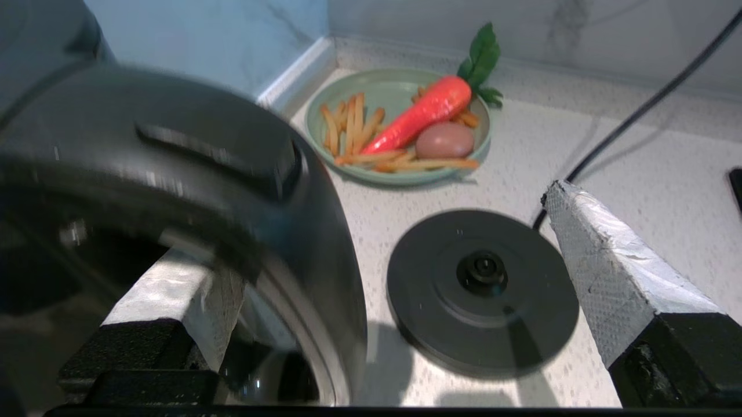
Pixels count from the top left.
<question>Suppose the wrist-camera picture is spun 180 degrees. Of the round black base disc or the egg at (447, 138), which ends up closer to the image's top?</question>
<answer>the round black base disc</answer>
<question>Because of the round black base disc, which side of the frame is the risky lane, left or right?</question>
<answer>right</answer>
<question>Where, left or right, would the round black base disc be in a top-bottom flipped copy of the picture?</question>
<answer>right</answer>
